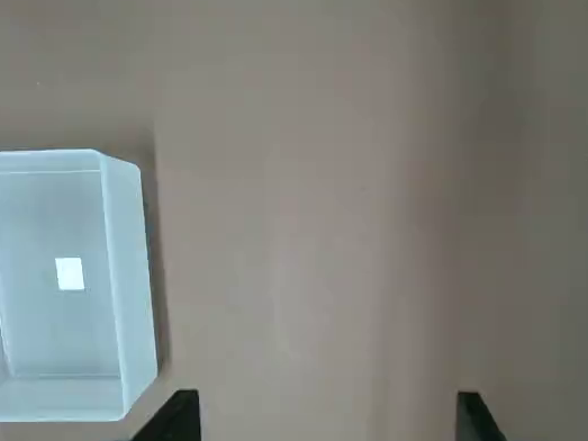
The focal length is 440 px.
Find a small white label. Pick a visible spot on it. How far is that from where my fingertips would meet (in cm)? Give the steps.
Where the fingertips would meet: at (330, 398), depth ≈ 15.6 cm
Small white label: at (69, 273), depth ≈ 61.1 cm
Ahead = object depth - fingertip depth = 61.1 - 15.6 = 45.5 cm
Right of the fingertips ≈ -39.4 cm
Down from the fingertips ≈ -2.7 cm
Total distance = √(ahead² + right² + down²) = √(45.5² + (-39.4)² + (-2.7)²) = 60.2 cm
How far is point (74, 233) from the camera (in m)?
0.603
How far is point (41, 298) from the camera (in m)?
0.617
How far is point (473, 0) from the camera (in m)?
0.550
